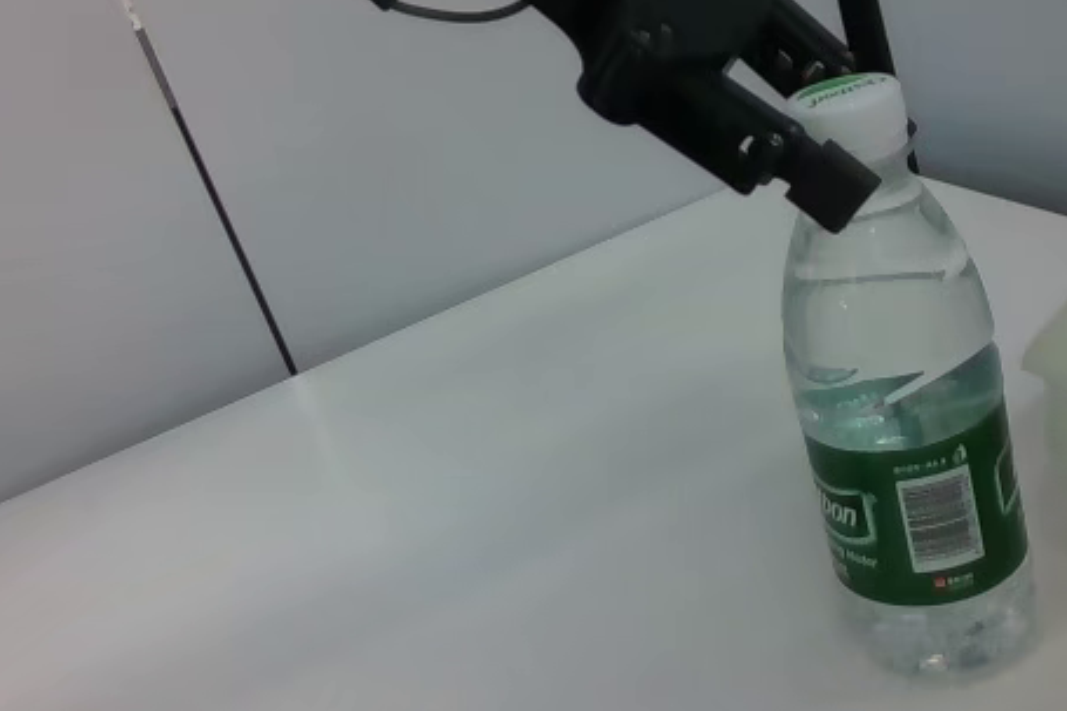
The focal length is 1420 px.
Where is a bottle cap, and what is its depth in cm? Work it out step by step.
Position in the image: (857, 111)
Endpoints: (808, 131), (906, 109)
Size in the image = sqrt((906 - 808)^2 + (131 - 109)^2) = 100 px
Physical size: about 2.7 cm
Distance = focal length * physical size / size in the image = 1420 * 2.7 / 100 = 38.3 cm
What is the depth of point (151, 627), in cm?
60.6
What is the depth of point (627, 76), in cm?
36.1
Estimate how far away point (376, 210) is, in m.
0.832
